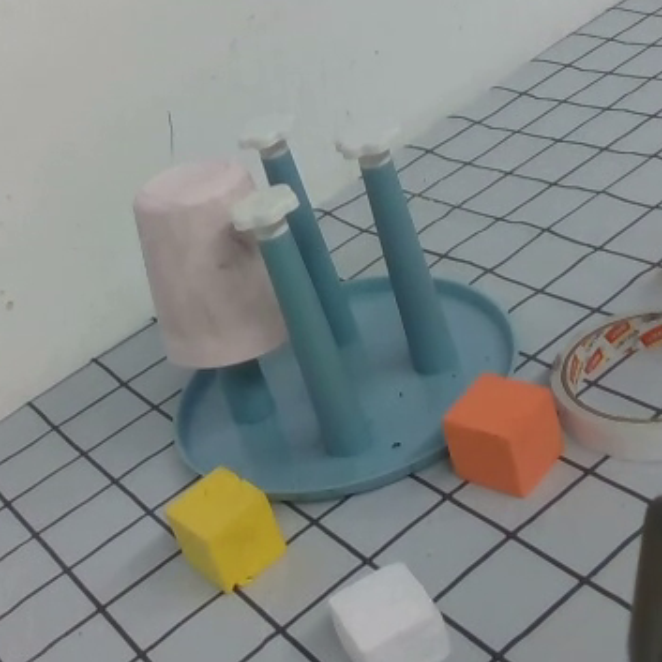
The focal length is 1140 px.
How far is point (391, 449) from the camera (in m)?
0.550
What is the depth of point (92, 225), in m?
0.735
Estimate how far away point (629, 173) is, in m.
0.741
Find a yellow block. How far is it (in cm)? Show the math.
Pixel: (222, 520)
Edge pixels: (193, 487), (261, 571)
Size in the image = √((261 - 193)² + (571 - 487)²) = 108 px
Actual size ≈ 4.8 cm
Depth = focal length · actual size / size in the image = 1140 · 4.8 / 108 = 50.7 cm
